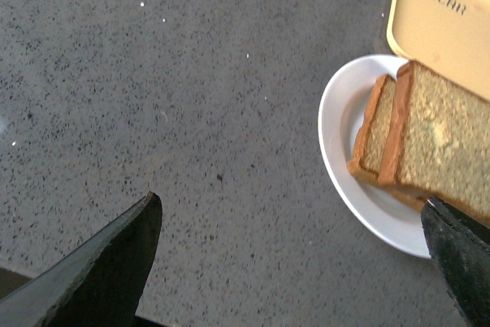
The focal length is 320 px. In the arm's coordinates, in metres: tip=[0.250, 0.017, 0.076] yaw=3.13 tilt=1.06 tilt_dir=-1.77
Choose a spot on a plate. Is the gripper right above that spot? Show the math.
Plate: pixel (391, 220)
Where the gripper would land: (196, 263)
Gap right in the picture ≈ 0.154 m
Gap up in the picture ≈ 0.039 m
Picture right, in the arm's axes = (cos(yaw), sin(yaw)) = (cos(3.13), sin(3.13)) = (-1.000, 0.012)
Picture up, in the arm's axes = (-sin(yaw), cos(yaw)) = (-0.012, -1.000)
Move = gap right × picture right + gap up × picture up = 0.154 × (-1.000, 0.012) + 0.039 × (-0.012, -1.000) = (-0.154, -0.037) m
New position = tip + move = (0.250, 0.017) + (-0.154, -0.037) = (0.096, -0.020) m
Distance to move = √((-0.154)² + (-0.037)²) = 0.158 m
Lined up (within 0.02 m)? 0.158 ≥ 0.02, so no
